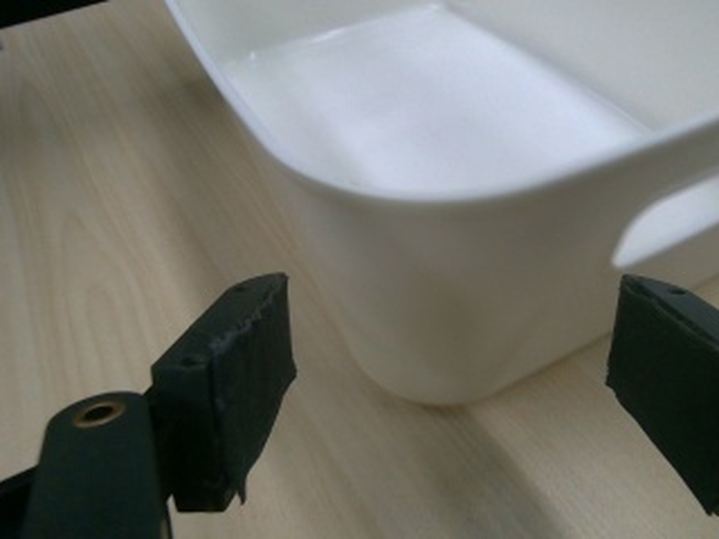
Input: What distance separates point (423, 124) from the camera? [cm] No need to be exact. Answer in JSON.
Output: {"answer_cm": 25}
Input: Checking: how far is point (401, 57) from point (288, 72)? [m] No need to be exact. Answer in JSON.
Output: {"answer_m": 0.07}
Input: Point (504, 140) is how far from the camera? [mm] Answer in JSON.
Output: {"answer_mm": 236}
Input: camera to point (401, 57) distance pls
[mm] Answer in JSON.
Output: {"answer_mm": 294}
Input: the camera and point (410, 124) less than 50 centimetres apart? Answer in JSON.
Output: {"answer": true}
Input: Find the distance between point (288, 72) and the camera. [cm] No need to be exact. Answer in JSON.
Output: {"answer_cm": 30}
